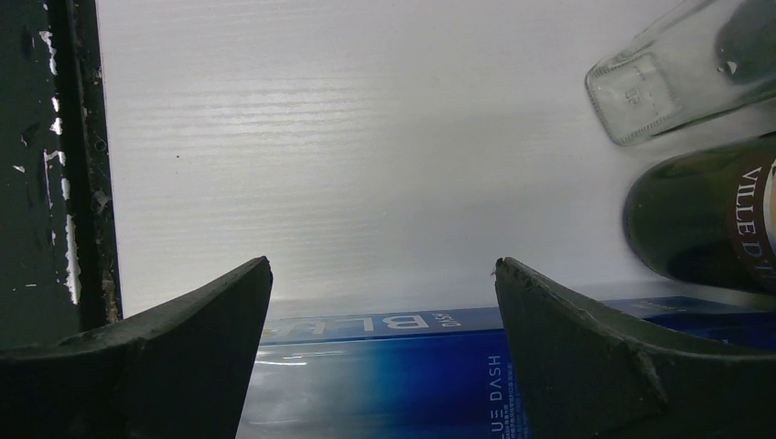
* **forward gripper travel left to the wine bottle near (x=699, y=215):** 3.4 cm
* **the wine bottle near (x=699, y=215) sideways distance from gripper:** 14.6 cm to the right
